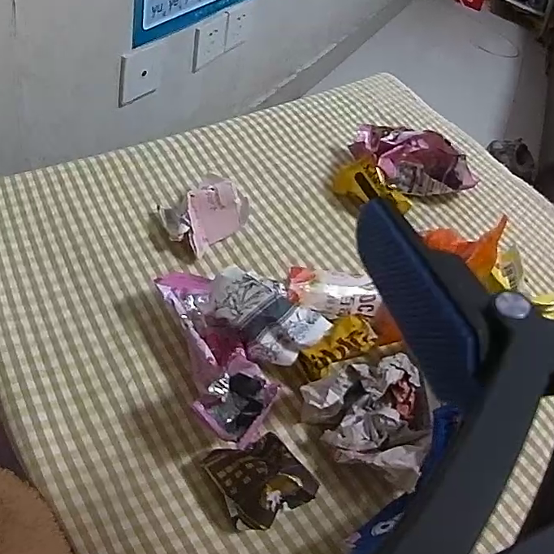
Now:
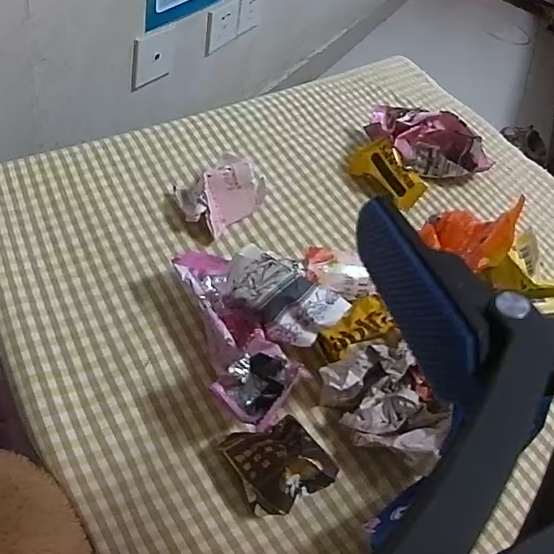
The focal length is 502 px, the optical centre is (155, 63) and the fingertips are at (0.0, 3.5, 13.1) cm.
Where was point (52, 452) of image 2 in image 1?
[36, 467]
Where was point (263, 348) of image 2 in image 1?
[243, 368]
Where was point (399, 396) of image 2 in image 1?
[379, 413]
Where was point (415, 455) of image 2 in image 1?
[395, 471]
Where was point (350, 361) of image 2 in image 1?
[330, 379]
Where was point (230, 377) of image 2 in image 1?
[210, 396]
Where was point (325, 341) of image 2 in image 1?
[306, 360]
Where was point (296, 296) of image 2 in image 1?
[276, 316]
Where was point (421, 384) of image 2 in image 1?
[403, 402]
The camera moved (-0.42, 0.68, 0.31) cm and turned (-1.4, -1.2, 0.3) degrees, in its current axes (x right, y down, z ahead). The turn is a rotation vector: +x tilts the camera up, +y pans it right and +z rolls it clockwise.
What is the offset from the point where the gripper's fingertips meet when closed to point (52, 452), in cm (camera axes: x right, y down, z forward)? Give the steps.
Same point in image 1: (36, 467)
Lens distortion: too large to triangulate
Estimated depth ≈ 21.8 cm
Right of the camera ≈ -5.9 cm
Down from the camera ≈ 22.3 cm
From the fingertips = (right, down, depth) - fingertips = (-5.9, 22.3, 21.8) - (0.0, 3.5, 13.1) = (-5.9, 18.8, 8.7) cm
Would closing now pinch that exact spot? no
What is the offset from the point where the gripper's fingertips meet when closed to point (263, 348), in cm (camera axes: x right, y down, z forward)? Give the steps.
Same point in image 1: (243, 368)
Lens distortion: too large to triangulate
Estimated depth ≈ 21.9 cm
Right of the camera ≈ 5.4 cm
Down from the camera ≈ 14.4 cm
From the fingertips = (right, down, depth) - fingertips = (5.4, 14.4, 21.9) - (0.0, 3.5, 13.1) = (5.4, 10.9, 8.8) cm
Would closing now pinch that exact spot? no
